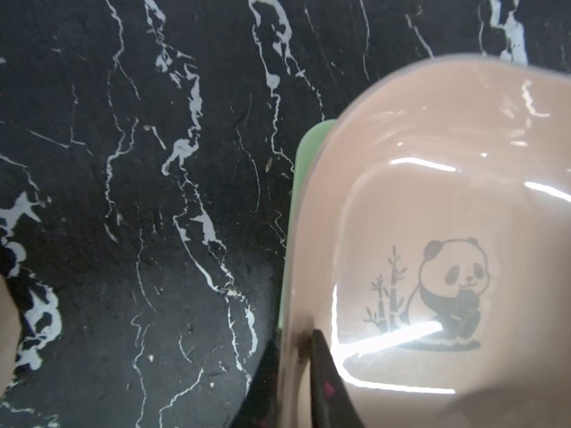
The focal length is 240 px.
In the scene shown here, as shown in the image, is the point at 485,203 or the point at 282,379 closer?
the point at 282,379

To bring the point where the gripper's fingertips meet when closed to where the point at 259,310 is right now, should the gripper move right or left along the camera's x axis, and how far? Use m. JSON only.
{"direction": "left", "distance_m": 0.020}

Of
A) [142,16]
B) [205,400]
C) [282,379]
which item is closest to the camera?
[282,379]

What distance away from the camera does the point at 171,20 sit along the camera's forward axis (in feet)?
0.383

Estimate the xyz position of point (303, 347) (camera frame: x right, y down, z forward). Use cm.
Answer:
(0.7, 4.9, 9.5)

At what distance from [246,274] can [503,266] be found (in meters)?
0.140

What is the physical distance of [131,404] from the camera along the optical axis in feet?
0.454

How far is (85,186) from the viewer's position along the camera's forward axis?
0.123 m

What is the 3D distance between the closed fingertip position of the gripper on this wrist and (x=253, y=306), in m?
0.047

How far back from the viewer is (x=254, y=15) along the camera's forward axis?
119mm

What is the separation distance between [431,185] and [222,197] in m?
0.110

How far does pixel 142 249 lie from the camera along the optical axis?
0.423 ft

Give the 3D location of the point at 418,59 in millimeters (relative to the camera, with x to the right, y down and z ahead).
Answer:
(73, -80, 126)

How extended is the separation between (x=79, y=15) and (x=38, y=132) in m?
0.055

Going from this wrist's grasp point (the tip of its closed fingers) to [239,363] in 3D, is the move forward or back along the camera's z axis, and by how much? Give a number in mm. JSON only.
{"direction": "forward", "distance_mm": 44}

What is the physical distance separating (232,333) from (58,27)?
0.535 feet

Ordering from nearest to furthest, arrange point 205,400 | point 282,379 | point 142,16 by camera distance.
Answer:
point 282,379, point 142,16, point 205,400

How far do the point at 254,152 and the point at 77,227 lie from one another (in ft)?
0.311

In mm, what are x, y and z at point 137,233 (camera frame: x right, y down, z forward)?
(-76, 9, 128)

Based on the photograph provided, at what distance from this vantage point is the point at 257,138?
0.126 metres

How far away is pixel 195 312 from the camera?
13.5 cm

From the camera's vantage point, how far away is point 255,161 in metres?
0.127

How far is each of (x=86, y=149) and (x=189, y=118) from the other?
50 millimetres

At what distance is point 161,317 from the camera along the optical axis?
0.134 m

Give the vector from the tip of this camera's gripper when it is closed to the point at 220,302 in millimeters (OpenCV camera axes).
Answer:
(-41, -3, 39)

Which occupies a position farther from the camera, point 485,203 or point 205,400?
point 205,400
